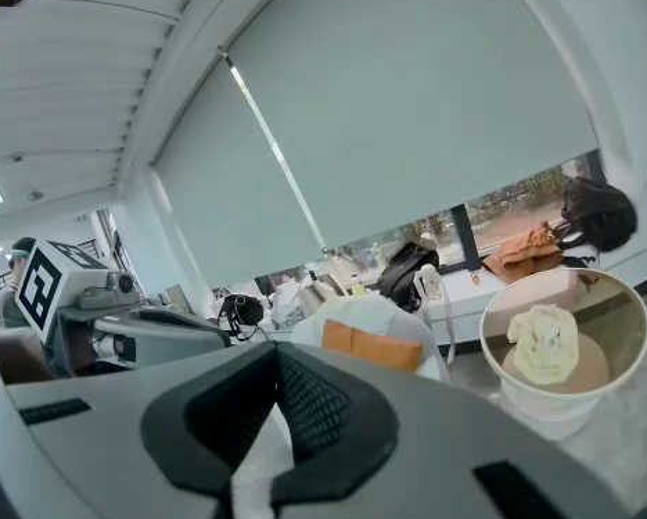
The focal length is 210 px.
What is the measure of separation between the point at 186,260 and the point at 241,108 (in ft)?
6.118

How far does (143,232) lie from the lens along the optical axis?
2329 millimetres

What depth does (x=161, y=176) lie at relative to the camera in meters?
2.016

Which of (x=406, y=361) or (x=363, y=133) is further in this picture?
(x=363, y=133)

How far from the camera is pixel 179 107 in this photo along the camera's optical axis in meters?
1.434

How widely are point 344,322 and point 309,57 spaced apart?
158.9 centimetres

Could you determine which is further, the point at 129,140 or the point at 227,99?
the point at 129,140

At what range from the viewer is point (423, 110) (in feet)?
2.966

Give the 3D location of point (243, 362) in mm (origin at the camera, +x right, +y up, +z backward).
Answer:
(-35, -48, -87)

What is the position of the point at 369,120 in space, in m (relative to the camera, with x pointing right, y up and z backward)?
(0.277, 0.750, -1.024)

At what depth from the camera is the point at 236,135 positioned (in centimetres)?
138.0

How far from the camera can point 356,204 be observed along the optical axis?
49.41 inches

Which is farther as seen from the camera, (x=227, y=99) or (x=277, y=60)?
(x=227, y=99)

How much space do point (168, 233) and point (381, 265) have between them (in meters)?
2.388

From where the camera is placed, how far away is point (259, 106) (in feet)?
3.982

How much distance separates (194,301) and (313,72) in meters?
2.641

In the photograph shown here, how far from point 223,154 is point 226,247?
895 millimetres

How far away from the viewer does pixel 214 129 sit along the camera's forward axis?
1.441m

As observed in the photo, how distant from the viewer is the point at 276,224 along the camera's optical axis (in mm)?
1559

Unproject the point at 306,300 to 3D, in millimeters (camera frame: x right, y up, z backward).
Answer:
(-108, -277, -1416)

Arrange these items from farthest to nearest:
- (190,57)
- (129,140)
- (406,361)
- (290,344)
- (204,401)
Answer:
(129,140) → (190,57) → (406,361) → (290,344) → (204,401)

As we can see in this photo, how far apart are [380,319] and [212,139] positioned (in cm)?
187.2

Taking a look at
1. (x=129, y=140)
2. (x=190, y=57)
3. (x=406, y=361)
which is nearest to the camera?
(x=406, y=361)
